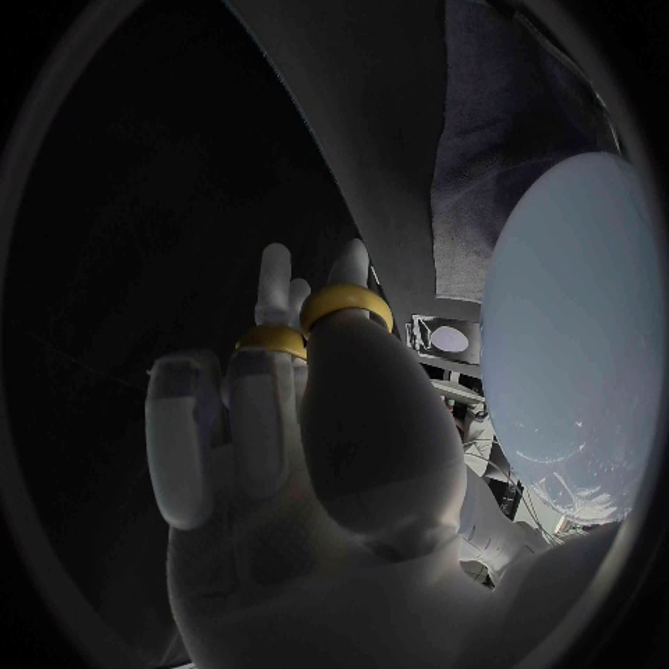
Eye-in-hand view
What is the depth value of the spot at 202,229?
~0.329 m
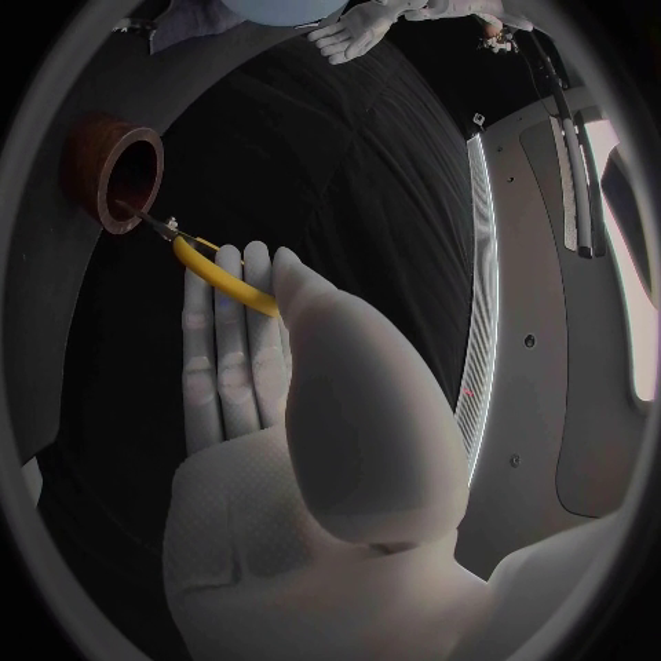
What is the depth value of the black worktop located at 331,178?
~0.663 m
